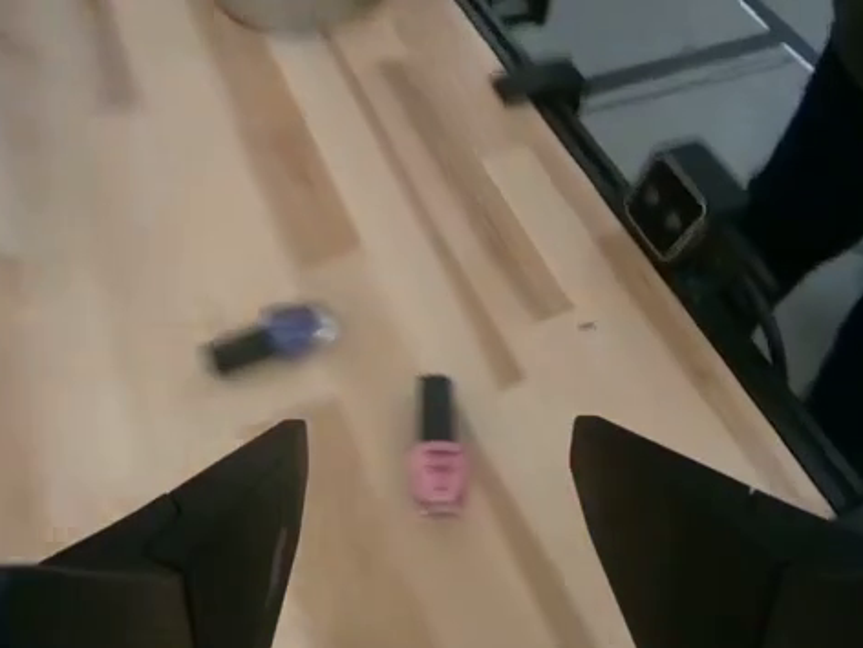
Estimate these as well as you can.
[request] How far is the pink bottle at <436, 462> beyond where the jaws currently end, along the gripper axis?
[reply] approx. 131 mm
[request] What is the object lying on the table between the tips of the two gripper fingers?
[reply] It is a small bottle that appears to be nail polish.
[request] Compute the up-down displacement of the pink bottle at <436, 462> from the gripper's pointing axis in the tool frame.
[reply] 87 mm down
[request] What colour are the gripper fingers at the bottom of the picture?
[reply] Black
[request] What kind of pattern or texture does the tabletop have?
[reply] Wood grain with lighter and darker strips
